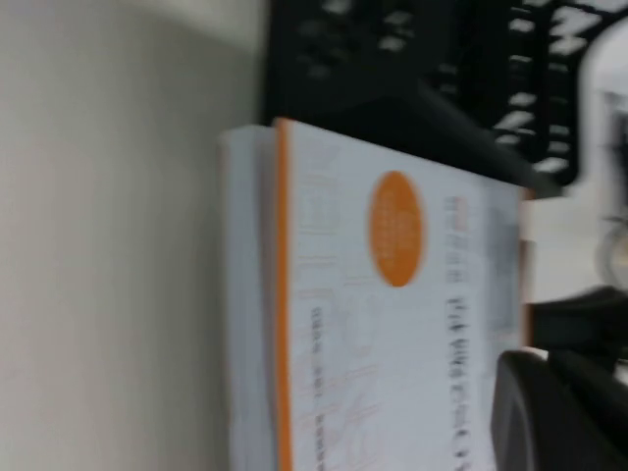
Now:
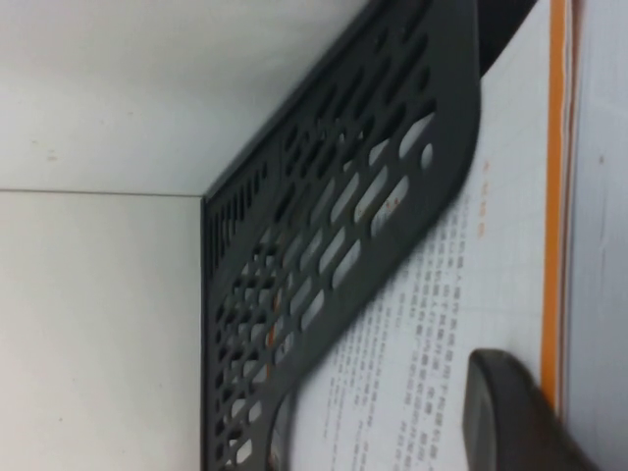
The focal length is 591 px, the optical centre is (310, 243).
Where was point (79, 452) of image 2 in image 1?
out of view
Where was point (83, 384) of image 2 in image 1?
out of view
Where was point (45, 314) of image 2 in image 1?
out of view
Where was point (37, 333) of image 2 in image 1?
out of view
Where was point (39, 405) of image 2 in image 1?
out of view
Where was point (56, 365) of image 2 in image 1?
out of view
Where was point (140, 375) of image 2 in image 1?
out of view
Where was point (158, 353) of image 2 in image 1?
out of view
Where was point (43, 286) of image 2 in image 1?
out of view
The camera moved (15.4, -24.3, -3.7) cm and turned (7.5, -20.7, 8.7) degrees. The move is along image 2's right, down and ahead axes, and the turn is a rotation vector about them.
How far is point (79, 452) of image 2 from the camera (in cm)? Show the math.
Match in image 1: out of view, so can't triangulate
Estimated depth ~ 35.6 cm
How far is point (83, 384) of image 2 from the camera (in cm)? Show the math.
Match in image 1: out of view, so can't triangulate
Estimated depth ~ 36.8 cm
